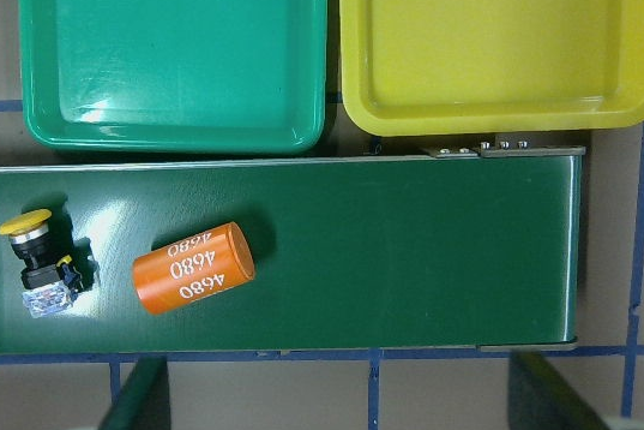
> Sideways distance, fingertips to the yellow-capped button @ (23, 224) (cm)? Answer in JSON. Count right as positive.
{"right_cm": -21}
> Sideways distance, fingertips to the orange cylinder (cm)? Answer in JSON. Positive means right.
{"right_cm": -8}
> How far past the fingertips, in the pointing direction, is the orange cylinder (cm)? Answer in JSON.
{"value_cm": 24}
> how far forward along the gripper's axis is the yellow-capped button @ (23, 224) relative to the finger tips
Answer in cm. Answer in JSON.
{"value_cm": 26}
